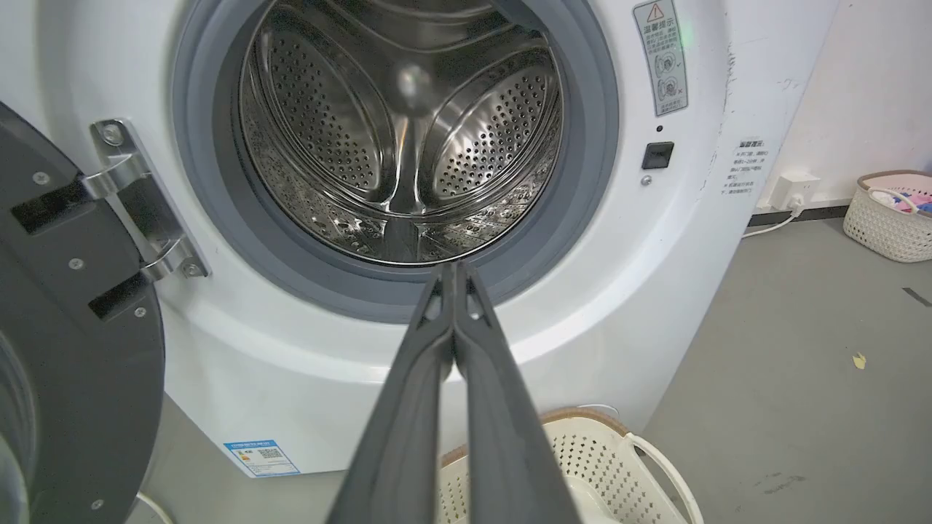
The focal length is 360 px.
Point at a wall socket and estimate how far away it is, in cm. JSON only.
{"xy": [797, 183], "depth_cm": 89.1}
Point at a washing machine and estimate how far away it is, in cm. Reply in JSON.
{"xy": [273, 151], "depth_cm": 35.9}
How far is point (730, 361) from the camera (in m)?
0.664
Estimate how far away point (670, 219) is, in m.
0.317
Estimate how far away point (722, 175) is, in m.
0.281
